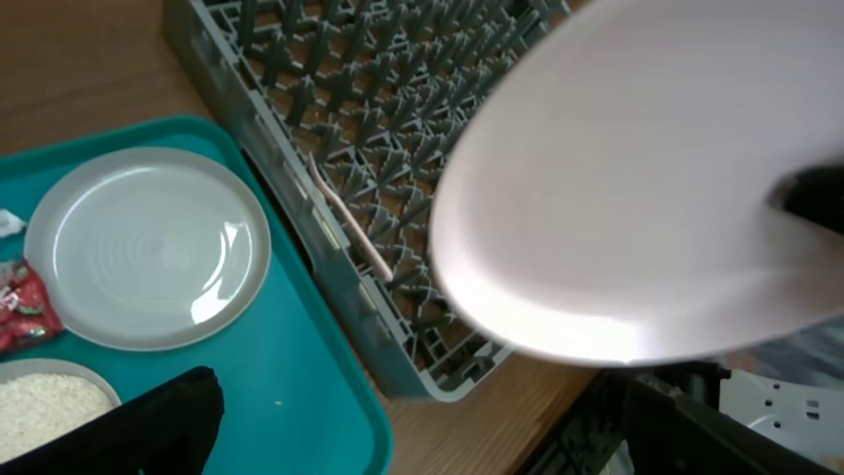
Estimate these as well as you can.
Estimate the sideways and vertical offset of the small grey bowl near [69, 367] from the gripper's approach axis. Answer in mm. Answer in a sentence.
The gripper should go 269 millimeters to the left and 158 millimeters down.
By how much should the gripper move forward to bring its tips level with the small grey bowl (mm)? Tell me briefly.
175 millimeters along the approach axis.
